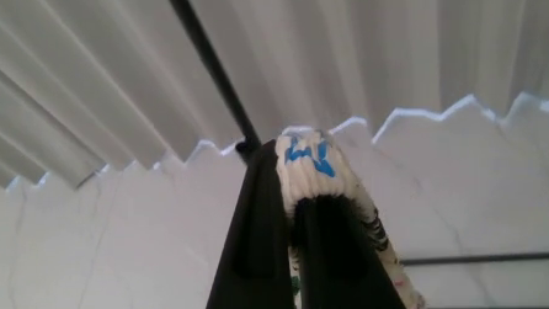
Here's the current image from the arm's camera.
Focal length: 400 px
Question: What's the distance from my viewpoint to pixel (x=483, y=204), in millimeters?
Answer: Roughly 1219 mm from the viewpoint.

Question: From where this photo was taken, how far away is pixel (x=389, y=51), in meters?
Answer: That's 1.259 m.

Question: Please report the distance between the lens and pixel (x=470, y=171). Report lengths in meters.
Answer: About 1.290 m from the camera.

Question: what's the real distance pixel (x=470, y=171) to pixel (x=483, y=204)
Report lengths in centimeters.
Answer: Looks like 12.0 cm.

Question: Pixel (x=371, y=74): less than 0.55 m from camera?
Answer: Nope

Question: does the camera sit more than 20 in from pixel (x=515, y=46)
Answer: Yep

